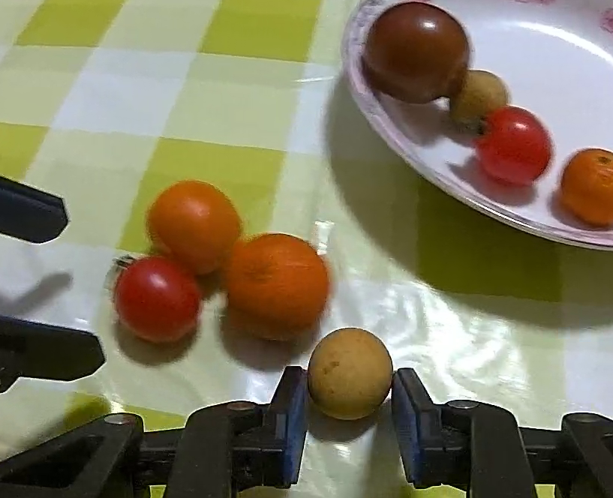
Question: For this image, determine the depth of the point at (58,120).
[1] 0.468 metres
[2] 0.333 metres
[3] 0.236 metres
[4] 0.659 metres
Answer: 3

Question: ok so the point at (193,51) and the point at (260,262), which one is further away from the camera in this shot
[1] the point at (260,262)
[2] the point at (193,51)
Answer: 2

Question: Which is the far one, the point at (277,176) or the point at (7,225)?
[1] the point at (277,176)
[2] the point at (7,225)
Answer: 1

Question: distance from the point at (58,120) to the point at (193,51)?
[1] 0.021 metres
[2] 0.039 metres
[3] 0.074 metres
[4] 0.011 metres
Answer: 3

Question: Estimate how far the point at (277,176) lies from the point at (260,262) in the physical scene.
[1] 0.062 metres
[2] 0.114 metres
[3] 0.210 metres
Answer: 1

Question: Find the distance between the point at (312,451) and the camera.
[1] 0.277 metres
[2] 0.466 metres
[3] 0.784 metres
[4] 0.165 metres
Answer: 4

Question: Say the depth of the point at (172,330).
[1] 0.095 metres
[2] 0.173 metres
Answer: 2

